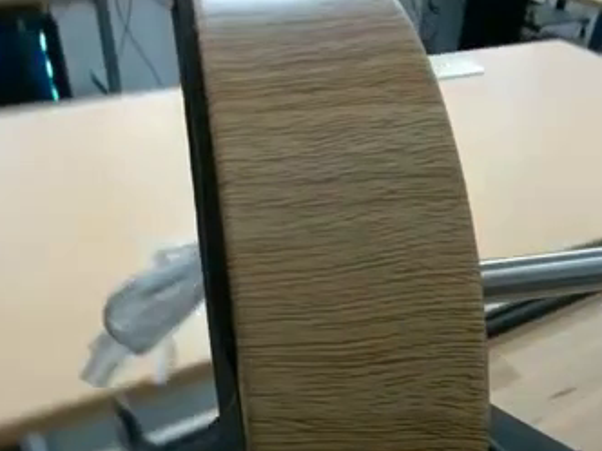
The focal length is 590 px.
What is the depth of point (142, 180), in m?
0.89
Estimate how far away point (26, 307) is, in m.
0.66
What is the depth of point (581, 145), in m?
1.04
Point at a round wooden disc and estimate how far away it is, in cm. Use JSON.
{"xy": [332, 174], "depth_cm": 8.2}
